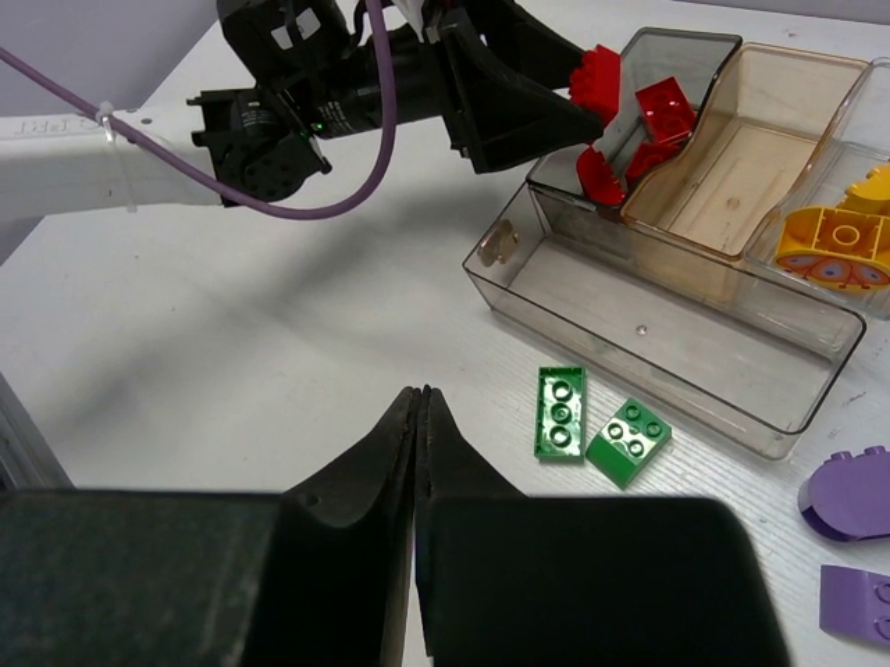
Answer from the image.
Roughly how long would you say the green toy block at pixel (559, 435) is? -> 6.4 cm.
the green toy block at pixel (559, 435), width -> 3.1 cm.
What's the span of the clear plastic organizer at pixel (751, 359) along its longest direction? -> 23.8 cm.
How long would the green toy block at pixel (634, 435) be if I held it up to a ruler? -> 4.9 cm.
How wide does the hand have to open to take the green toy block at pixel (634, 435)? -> 3.3 cm.
